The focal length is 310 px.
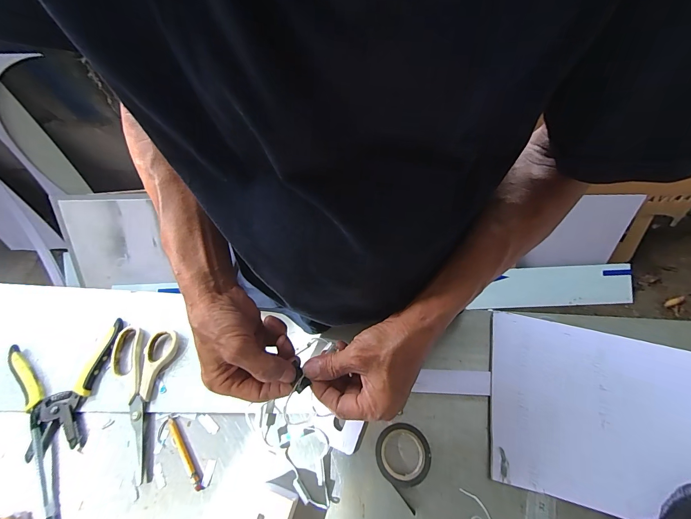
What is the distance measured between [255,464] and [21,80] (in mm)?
1256

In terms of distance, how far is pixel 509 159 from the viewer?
0.283 m

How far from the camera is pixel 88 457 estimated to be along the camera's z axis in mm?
374

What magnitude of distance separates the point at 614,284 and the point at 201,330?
1509 mm

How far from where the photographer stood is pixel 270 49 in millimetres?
163

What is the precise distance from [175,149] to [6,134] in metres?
1.255

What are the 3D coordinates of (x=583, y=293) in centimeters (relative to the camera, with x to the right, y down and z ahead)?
(93.1, 13.4, 123.0)

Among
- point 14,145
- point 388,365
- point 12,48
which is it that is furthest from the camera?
point 14,145

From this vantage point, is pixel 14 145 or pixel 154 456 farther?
pixel 14 145

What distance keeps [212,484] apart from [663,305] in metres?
1.617

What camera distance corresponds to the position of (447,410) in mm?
388

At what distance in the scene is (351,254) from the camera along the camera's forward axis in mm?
263

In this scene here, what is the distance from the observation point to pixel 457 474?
0.350 meters

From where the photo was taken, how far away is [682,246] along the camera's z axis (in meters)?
1.347

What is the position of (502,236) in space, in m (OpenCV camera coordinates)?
(0.147, -0.022, 0.294)

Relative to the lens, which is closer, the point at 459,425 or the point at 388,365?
the point at 388,365

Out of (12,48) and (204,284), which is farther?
(12,48)

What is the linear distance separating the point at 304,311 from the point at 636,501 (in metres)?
0.388

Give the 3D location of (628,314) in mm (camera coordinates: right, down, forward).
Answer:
(1091, 210, 1212)

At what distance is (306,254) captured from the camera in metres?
0.272

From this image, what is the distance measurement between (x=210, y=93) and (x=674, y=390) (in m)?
0.579

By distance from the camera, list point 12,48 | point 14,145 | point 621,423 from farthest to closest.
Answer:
point 14,145 > point 12,48 > point 621,423

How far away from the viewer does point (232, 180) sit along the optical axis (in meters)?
0.270
